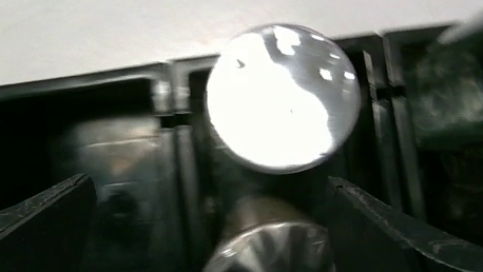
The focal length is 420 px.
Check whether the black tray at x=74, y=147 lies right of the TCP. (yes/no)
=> no
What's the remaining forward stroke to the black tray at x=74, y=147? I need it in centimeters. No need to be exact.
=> 11
